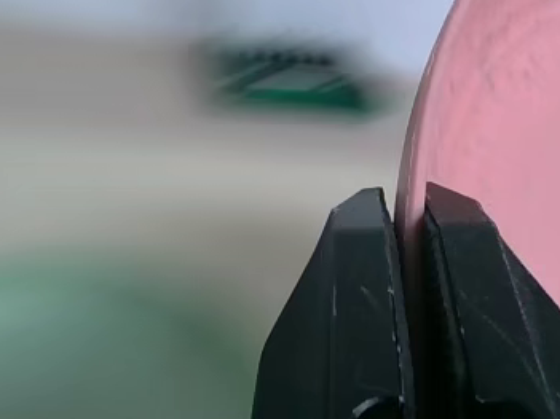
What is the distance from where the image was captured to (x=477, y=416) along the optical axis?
0.202 feet

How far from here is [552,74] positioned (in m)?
0.140

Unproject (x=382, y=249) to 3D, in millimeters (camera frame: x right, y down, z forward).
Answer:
(12, 5, 75)

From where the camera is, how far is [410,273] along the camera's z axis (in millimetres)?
81

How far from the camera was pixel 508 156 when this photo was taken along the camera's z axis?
5.08 inches

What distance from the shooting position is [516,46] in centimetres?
13.5

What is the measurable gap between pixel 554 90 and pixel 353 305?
98 millimetres

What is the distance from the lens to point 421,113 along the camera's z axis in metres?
0.094

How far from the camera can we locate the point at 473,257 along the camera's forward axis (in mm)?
73

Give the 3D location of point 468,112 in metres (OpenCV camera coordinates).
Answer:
(0.039, -0.020, 0.125)

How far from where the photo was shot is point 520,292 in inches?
2.70

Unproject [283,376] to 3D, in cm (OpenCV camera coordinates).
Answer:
(0.0, 1.7, 6.5)

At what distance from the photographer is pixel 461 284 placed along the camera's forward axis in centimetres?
7.0
